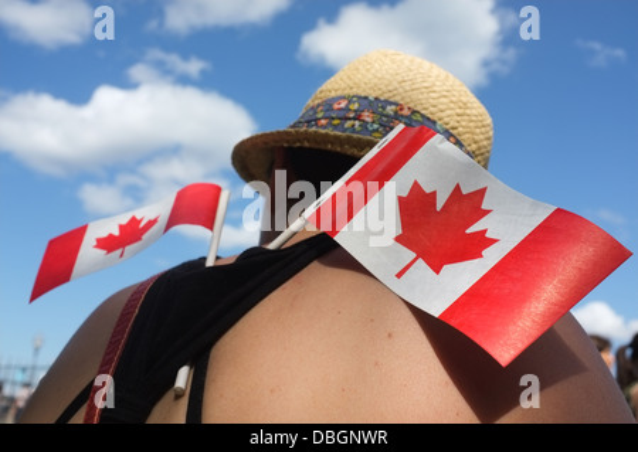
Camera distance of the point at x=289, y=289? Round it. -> About 77 cm.
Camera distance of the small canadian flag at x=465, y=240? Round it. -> About 76 cm.
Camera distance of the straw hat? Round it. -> About 94 cm.
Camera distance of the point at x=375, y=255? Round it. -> About 76 cm.
